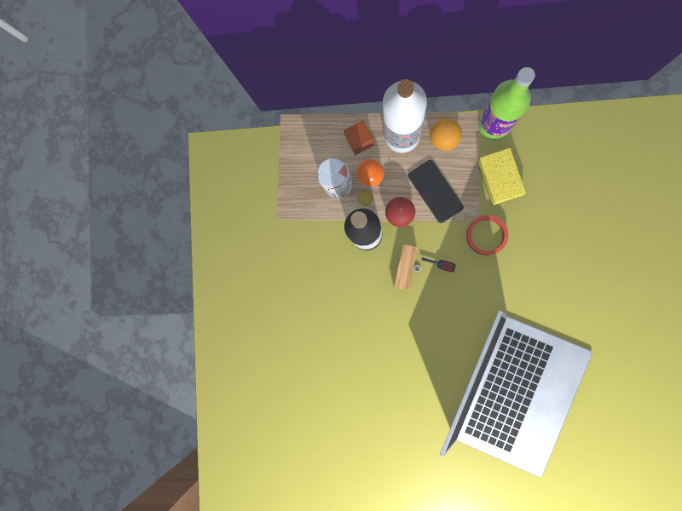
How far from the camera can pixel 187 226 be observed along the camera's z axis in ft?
7.171

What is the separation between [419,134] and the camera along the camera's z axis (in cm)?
118.1

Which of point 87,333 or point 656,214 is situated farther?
point 87,333

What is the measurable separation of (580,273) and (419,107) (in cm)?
56.2

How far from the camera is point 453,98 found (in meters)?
2.106

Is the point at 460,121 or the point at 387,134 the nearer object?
the point at 387,134

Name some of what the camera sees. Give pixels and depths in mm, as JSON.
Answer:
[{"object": "bottle", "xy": [363, 229], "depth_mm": 1011}, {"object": "ball", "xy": [365, 198], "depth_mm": 1231}, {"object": "jar", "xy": [334, 178], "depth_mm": 1149}]

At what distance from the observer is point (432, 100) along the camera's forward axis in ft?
6.936

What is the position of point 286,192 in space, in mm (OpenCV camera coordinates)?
(-137, -158, 1291)

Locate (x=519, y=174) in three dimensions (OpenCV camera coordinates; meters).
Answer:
(0.414, -0.189, 1.199)

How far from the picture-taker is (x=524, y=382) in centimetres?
119.7

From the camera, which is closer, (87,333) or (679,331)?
(679,331)

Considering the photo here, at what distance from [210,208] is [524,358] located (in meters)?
0.842

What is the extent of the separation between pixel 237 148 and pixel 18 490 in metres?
1.899

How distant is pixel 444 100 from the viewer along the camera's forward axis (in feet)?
6.919

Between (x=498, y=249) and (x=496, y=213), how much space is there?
9.3 centimetres

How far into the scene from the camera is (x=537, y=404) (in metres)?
1.192

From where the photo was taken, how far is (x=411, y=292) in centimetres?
124.7
